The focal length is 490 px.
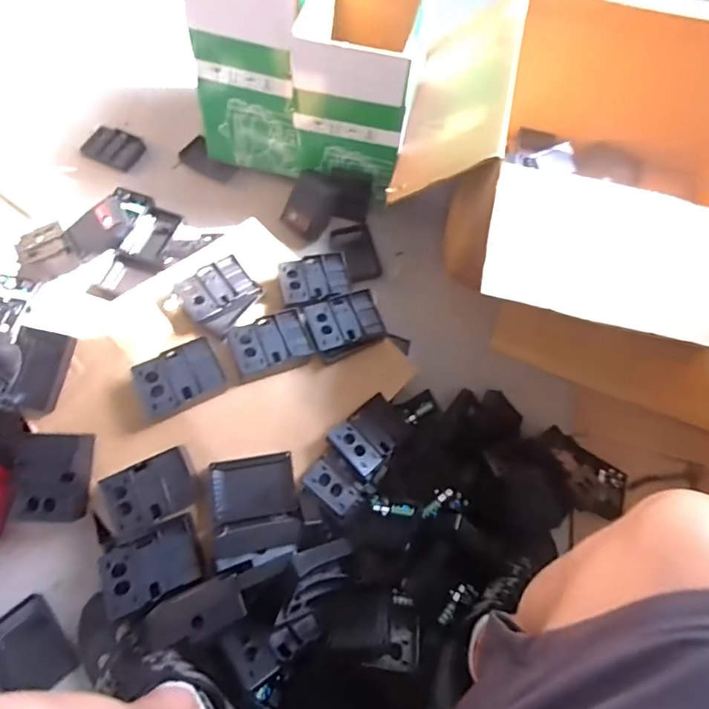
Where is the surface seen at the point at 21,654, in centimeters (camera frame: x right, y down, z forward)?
(-50.7, 45.3, 76.3)

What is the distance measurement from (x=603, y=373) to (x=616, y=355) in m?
0.044

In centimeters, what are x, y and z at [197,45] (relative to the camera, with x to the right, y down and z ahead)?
(-26.9, -53.1, 79.2)

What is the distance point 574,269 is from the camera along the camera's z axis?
2.136 ft

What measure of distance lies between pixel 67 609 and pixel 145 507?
25.4cm

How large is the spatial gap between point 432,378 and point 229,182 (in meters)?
0.621

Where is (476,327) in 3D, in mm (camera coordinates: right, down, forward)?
(246, -58, 979)

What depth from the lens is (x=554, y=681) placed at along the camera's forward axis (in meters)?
0.407

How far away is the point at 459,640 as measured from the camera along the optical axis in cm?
71.5

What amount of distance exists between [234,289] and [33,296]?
15.54 inches

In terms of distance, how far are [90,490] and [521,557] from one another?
668 mm

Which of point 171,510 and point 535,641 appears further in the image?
point 171,510

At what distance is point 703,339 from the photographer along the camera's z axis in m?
0.657

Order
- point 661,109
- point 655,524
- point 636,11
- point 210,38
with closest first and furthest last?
point 655,524 < point 210,38 < point 636,11 < point 661,109

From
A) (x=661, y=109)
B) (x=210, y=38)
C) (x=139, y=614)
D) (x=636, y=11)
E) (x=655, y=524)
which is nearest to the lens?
(x=655, y=524)

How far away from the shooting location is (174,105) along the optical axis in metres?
1.251

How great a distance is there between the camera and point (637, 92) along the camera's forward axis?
1.040 meters

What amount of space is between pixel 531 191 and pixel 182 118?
3.317 ft

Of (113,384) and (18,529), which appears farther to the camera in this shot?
(113,384)

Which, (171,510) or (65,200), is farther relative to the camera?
(65,200)

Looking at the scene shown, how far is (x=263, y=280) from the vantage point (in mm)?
863

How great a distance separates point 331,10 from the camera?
2.829ft

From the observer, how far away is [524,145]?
3.761ft
